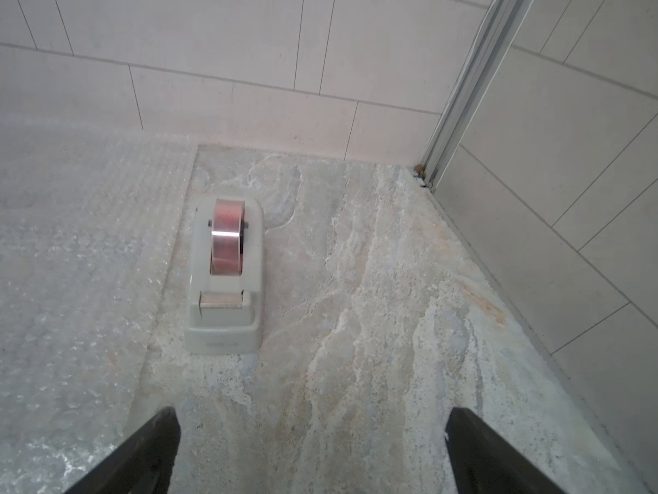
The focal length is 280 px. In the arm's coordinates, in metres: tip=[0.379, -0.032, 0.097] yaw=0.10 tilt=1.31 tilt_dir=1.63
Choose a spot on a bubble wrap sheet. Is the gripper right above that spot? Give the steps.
Bubble wrap sheet: at (57, 204)
Spot straight below the gripper: (289, 483)
Error right in the picture ≈ -0.239 m
Error up in the picture ≈ 0.192 m
Picture right, in the arm's axes = (cos(yaw), sin(yaw)) = (cos(0.10), sin(0.10)) = (0.995, 0.100)
Picture up, in the arm's axes = (-sin(yaw), cos(yaw)) = (-0.100, 0.995)
Move = error right × picture right + error up × picture up = -0.239 × (0.995, 0.100) + 0.192 × (-0.100, 0.995) = (-0.257, 0.167) m
Goal = tip + move = (0.379, -0.032) + (-0.257, 0.167) = (0.122, 0.135) m
Length of the move = √((-0.257)² + 0.167²) = 0.306 m
Lined up (within 0.02 m)? 0.306 ≥ 0.02, so no
